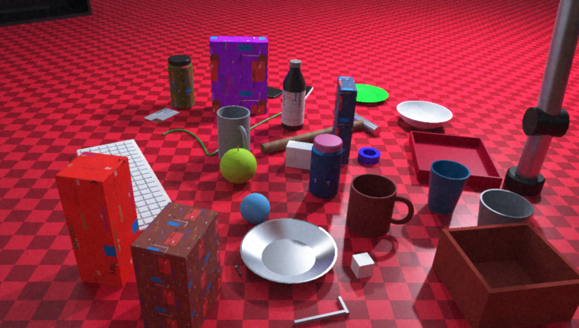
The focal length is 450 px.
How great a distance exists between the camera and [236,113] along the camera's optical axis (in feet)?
3.430

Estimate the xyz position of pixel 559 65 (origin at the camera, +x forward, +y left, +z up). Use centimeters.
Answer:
(86.4, -52.1, 19.0)

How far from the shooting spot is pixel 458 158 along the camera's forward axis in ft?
3.595

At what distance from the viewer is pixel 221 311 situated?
2.160ft

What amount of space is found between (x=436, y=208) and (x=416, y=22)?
5.976ft

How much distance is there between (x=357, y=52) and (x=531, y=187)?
1.087 m

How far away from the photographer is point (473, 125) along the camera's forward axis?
1.282 m

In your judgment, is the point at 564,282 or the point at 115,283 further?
the point at 115,283

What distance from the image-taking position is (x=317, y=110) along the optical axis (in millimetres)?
1324

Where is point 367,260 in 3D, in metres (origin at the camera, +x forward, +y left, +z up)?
(0.729, -0.127, -0.157)

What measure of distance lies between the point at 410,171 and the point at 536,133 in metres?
0.268

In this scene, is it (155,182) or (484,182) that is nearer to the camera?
(155,182)

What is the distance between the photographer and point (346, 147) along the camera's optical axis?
1.030 meters

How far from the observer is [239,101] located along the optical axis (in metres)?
1.258

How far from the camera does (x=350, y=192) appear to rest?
0.819 metres

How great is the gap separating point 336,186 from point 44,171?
2.071 feet

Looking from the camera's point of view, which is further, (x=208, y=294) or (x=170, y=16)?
(x=170, y=16)
